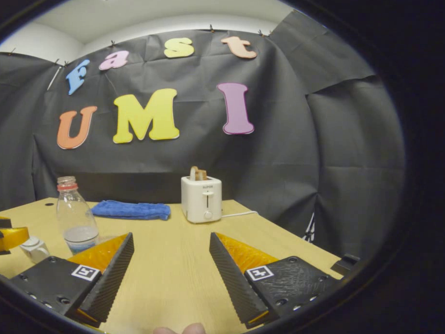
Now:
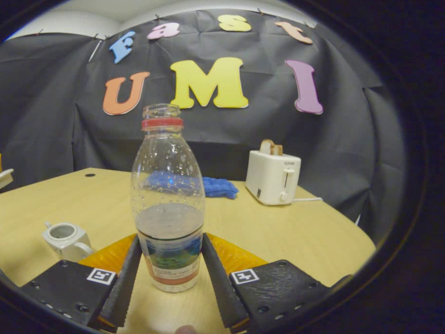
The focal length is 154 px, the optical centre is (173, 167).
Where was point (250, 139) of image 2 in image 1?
[182, 167]
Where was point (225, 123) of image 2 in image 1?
[158, 154]
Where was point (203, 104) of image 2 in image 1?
[140, 137]
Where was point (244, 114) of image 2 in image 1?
[176, 143]
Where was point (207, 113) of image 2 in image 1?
[144, 146]
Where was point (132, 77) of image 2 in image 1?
[82, 111]
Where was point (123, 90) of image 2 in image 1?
[74, 124]
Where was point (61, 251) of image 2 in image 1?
[30, 253]
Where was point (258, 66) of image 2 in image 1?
[191, 95]
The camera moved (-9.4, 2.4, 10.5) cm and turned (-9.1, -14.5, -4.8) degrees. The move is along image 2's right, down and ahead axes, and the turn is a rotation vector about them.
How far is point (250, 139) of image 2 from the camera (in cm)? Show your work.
Match in image 1: (182, 167)
Lens distortion: too large to triangulate
Depth ≈ 57.4 cm
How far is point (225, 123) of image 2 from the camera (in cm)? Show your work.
Match in image 1: (158, 154)
Lens distortion: too large to triangulate
Depth ≈ 60.4 cm
